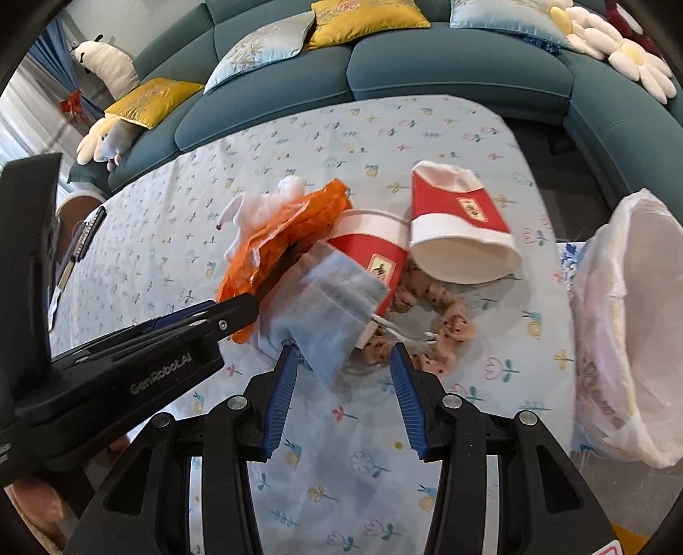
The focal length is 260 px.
Input: Tell me how far into the scene the point at [497, 328] sits, measured from the camera. Answer in millimetres.
Output: The depth is 153 millimeters.
Input: Tell me how far into the scene the point at [487, 362] sits, measured from the camera. Answer in millimetres.
Output: The depth is 147 millimeters.
Input: Tell me how far into the scene the point at [431, 369] sits, measured from the camera. Answer in millimetres.
Output: The depth is 146 millimeters.
Input: Tell me how far into the scene the point at [550, 281] sits, measured from the camera. Answer in millimetres.
Output: The depth is 152 millimeters.
Input: Tell me how far into the scene the point at [230, 460] sits, measured from the camera. Answer in millimetres.
Output: The depth is 53 millimeters.
Input: Tell me how far into the scene the point at [294, 194] sits, measured from the camera. Answer in millimetres.
Output: The depth is 179 millimeters.
